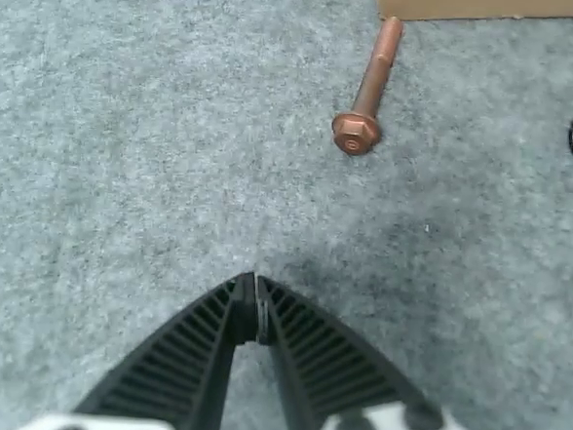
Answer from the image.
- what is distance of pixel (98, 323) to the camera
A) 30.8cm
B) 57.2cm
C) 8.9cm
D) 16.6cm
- D)
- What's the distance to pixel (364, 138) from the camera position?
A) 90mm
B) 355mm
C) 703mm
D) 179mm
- D)
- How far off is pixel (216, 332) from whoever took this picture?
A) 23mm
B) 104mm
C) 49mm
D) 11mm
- B)
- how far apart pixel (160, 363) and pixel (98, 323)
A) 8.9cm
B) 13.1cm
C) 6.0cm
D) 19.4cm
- A)
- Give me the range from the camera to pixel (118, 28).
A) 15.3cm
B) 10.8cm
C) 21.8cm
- C)
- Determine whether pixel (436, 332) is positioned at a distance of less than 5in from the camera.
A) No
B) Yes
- A)
